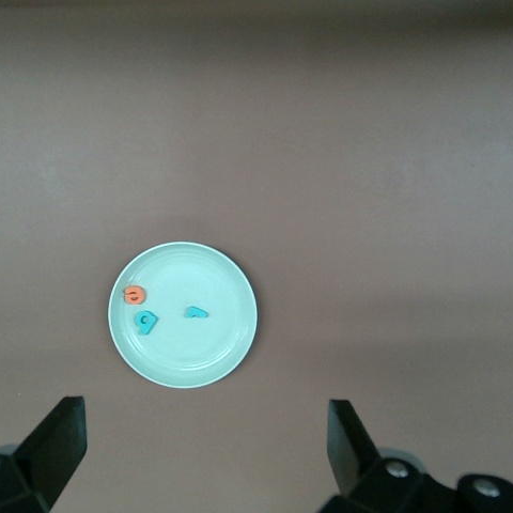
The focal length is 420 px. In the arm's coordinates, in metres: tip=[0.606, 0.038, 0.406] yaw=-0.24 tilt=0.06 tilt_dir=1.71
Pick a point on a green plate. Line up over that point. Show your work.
Green plate: pixel (214, 358)
Spot straight below the gripper: (233, 284)
Gap right in the image ~ -0.028 m
Gap up in the image ~ -0.104 m
Image right, in the arm's axes = (cos(yaw), sin(yaw)) = (cos(-0.24), sin(-0.24)) = (0.971, -0.238)
Image up, in the arm's axes = (-sin(yaw), cos(yaw)) = (0.238, 0.971)
Move = gap right * image right + gap up * image up = -0.028 * (0.971, -0.238) + (-0.104) * (0.238, 0.971) = (-0.052, -0.094) m
Target = tip + move = (0.606, 0.038) + (-0.052, -0.094) = (0.554, -0.056) m
Length of the move = sqrt((-0.052)**2 + (-0.094)**2) = 0.107 m
Lined up before the move (within 0.02 m)? 0.107 >= 0.02, so no
